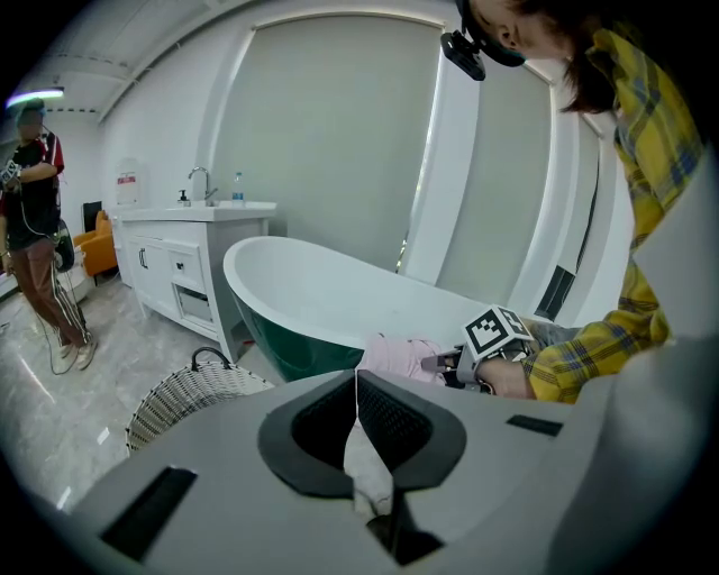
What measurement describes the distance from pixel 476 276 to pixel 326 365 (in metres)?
1.207

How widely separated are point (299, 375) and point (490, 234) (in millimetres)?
1330

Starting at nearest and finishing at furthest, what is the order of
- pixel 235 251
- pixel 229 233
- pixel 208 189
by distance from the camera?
pixel 235 251
pixel 229 233
pixel 208 189

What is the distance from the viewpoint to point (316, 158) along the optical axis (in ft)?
2.911

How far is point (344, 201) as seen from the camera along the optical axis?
0.983 m

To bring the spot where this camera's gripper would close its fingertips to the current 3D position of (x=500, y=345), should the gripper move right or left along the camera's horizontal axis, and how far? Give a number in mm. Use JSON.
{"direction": "right", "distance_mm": 187}

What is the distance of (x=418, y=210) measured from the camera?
877mm

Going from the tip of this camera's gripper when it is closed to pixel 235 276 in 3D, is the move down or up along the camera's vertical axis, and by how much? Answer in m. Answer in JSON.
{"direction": "up", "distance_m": 0.079}

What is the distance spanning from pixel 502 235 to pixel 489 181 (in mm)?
376

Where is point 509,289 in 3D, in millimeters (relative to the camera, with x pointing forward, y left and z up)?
(1058, -1221, -12)

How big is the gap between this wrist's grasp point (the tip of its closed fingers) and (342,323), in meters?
0.866

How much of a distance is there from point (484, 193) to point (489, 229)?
23.9cm

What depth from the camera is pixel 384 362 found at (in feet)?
1.004

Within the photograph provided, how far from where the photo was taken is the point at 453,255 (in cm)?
102.7

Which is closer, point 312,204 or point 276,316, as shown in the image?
point 276,316

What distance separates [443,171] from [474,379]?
945mm

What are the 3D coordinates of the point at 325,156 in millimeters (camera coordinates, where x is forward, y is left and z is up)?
(879, 177, 805)

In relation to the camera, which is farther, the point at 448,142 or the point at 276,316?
the point at 448,142

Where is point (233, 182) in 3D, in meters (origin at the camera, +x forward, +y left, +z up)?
(0.961, 0.882, 0.769)

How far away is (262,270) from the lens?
1.975 feet

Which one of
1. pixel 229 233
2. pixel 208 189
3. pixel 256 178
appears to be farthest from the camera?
pixel 256 178

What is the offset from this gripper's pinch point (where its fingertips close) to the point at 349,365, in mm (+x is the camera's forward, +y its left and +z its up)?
(227, 17, -111)

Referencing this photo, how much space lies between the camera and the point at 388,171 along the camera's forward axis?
2.910 ft

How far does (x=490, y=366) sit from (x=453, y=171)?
37.32 inches

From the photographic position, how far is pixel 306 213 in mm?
1029

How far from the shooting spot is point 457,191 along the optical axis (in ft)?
2.438

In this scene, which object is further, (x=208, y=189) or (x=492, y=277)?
(x=492, y=277)
